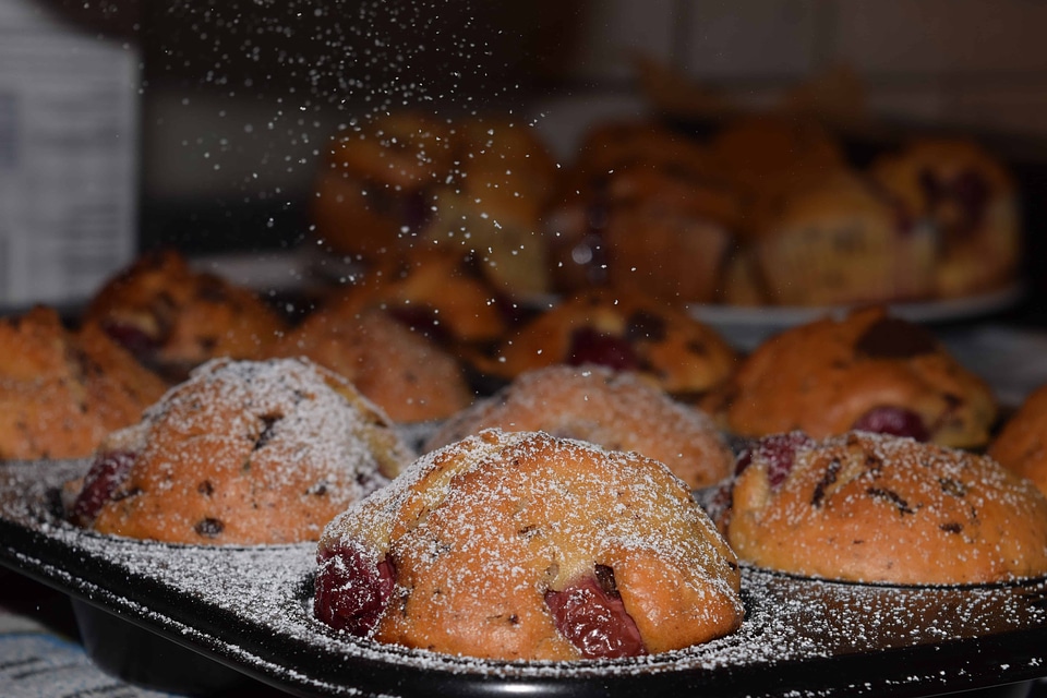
true-size winner the golden brown muffin at [530, 554] vs the chocolate chip at [895, 340]:
the golden brown muffin
the cherry piece at [594, 621] overall length:
2 cm
nearest to cam (the cherry piece at [594, 621]|the chocolate chip at [895, 340]):
the cherry piece
